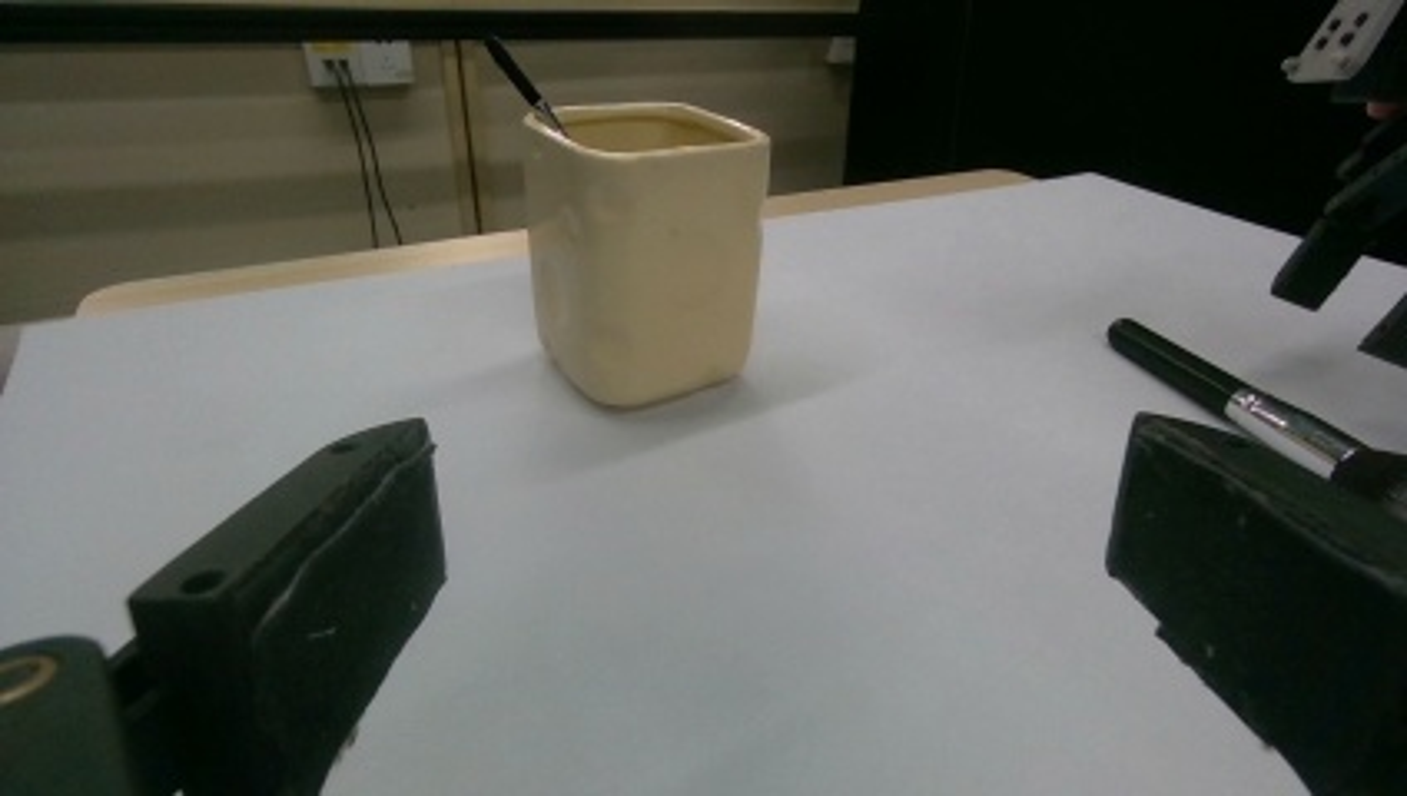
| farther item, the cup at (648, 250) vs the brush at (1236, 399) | the brush |
